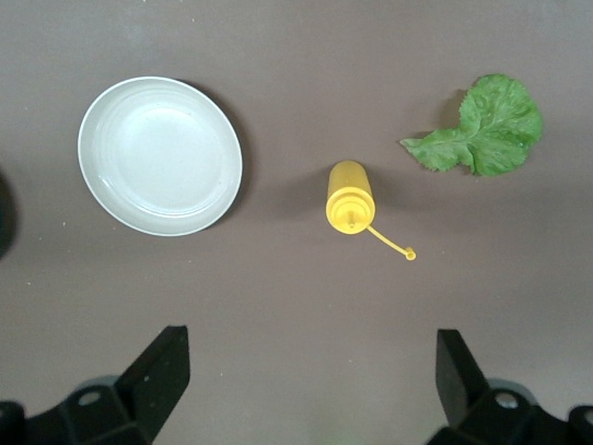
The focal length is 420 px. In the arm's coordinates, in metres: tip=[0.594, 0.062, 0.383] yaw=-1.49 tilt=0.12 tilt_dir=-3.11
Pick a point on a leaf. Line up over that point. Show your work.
Leaf: pixel (500, 127)
Where the gripper would land: (333, 159)
Error right in the picture ≈ 0.204 m
Error up in the picture ≈ 0.040 m
Picture right, in the arm's axes = (cos(yaw), sin(yaw)) = (cos(-1.49), sin(-1.49)) = (0.081, -0.997)
Picture up, in the arm's axes = (-sin(yaw), cos(yaw)) = (0.997, 0.081)
Move = error right · picture right + error up · picture up = 0.204 · (0.081, -0.997) + 0.040 · (0.997, 0.081) = (0.056, -0.200) m
New position = tip + move = (0.594, 0.062) + (0.056, -0.200) = (0.650, -0.138) m
Length of the move = √(0.056² + (-0.200)²) = 0.208 m
Lined up before moving (within 0.02 m)? 0.208 ≥ 0.02, so no
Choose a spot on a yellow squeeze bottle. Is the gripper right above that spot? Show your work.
Yellow squeeze bottle: pixel (349, 198)
Where the gripper would land: (333, 159)
Error right in the picture ≈ 0.017 m
Error up in the picture ≈ -0.011 m
Picture right, in the arm's axes = (cos(yaw), sin(yaw)) = (cos(-1.49), sin(-1.49)) = (0.081, -0.997)
Picture up, in the arm's axes = (-sin(yaw), cos(yaw)) = (0.997, 0.081)
Move = error right · picture right + error up · picture up = 0.017 · (0.081, -0.997) + (-0.011) · (0.997, 0.081) = (-0.010, -0.018) m
New position = tip + move = (0.594, 0.062) + (-0.010, -0.018) = (0.584, 0.044) m
Length of the move = √((-0.010)² + (-0.018)²) = 0.021 m
Lined up (within 0.02 m)? 0.021 ≥ 0.02, so no
